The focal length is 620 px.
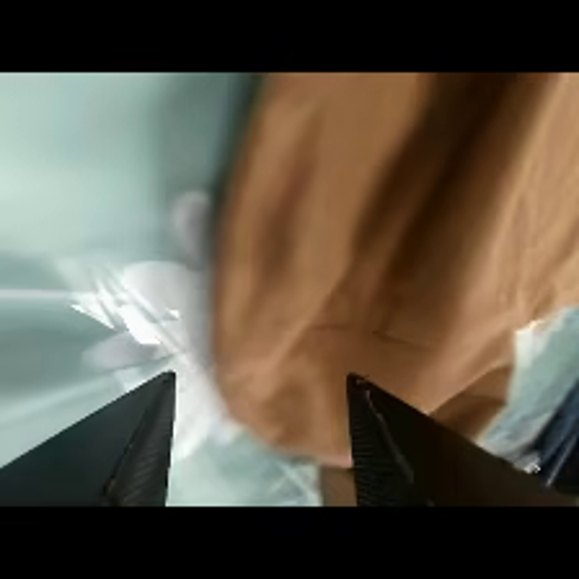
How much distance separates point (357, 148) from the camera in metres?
0.194

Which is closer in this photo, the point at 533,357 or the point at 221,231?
the point at 221,231

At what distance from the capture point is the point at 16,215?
0.126 m

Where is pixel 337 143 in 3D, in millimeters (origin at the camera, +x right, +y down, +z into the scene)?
(20, -47, 186)

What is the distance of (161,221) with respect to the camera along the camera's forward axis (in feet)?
0.506

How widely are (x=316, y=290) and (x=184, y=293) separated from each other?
0.062 metres

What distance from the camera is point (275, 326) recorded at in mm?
217

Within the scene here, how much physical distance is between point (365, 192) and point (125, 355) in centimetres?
9.7

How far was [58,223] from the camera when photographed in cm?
13.4

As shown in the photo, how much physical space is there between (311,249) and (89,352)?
0.081 metres

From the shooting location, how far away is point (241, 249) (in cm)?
18.2

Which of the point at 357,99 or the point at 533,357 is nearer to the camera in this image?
the point at 357,99

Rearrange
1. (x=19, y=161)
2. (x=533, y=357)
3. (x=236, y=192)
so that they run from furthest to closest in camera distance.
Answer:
(x=533, y=357), (x=236, y=192), (x=19, y=161)

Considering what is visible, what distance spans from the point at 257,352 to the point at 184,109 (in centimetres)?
10.1

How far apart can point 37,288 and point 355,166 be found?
0.107 meters

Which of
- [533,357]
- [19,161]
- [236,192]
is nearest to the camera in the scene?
[19,161]

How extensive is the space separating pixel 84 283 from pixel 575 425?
723mm

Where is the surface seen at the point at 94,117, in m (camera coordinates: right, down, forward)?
(-0.036, -0.037, 0.127)

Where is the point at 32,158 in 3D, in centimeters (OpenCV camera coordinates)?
(-4.7, -2.8, 12.2)

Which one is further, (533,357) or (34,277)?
(533,357)

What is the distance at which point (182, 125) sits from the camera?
5.57 inches

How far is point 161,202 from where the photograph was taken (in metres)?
0.151

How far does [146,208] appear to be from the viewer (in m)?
0.147
